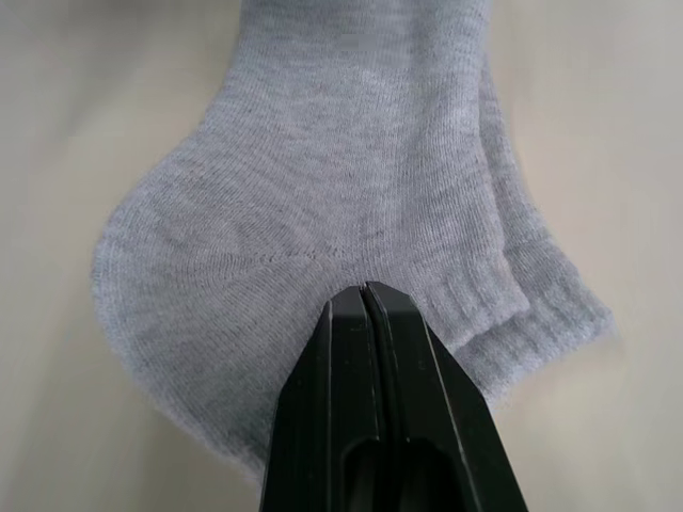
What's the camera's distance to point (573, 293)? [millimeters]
about 94 millimetres
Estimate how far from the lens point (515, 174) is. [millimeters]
about 110 millimetres
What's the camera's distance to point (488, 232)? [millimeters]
about 99 millimetres
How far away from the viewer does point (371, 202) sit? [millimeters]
about 110 millimetres
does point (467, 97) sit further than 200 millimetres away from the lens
no
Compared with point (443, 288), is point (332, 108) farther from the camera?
yes
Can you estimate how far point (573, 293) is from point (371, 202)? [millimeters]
about 53 millimetres
